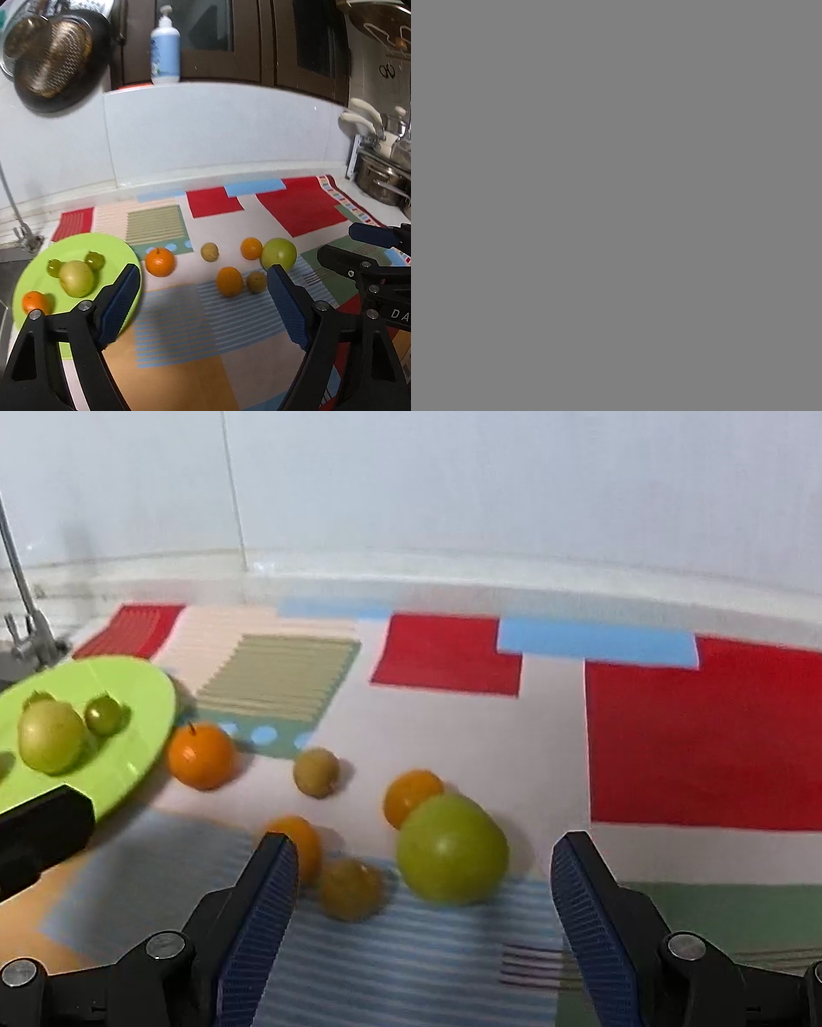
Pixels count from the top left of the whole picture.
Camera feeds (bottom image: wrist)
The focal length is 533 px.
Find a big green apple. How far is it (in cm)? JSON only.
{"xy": [450, 849], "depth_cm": 20.9}
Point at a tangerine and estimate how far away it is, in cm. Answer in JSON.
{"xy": [200, 754], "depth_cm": 28.0}
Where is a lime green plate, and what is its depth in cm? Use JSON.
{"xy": [141, 700], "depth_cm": 34.8}
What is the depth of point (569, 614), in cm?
40.5
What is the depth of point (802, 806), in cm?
25.7
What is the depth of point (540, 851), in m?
0.254
